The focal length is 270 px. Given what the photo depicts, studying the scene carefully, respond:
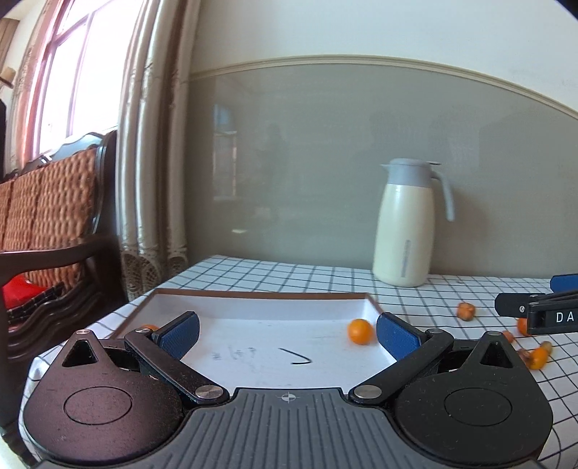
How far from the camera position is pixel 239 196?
2.388ft

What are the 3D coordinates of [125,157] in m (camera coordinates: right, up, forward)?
(-0.440, 0.249, 0.601)

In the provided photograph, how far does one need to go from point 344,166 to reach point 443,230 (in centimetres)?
30.8

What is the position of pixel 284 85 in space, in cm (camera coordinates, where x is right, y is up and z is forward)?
(-1.4, 44.7, 63.7)

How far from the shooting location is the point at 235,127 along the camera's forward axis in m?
0.69

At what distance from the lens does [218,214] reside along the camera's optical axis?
29.60 inches

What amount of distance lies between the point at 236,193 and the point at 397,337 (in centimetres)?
67.7

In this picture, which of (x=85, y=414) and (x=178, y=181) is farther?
(x=178, y=181)

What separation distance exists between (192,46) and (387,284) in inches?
33.50

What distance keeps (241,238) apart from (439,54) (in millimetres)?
792

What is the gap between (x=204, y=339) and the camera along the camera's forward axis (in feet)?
1.11

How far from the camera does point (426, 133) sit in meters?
0.58

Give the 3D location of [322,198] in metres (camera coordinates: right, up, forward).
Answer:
(0.084, 0.132, 0.680)

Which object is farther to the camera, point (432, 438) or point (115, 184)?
point (115, 184)

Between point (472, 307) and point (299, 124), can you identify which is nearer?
point (472, 307)

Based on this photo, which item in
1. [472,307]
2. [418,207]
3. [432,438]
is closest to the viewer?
[432,438]

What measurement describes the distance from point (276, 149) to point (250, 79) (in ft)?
0.77

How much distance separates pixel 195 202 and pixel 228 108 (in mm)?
292

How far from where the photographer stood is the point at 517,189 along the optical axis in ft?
1.78

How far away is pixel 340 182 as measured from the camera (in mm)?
661

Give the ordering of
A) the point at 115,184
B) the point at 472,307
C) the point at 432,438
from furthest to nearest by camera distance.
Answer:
1. the point at 115,184
2. the point at 472,307
3. the point at 432,438

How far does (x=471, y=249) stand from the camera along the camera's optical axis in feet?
2.01

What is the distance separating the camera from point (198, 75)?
0.68 metres
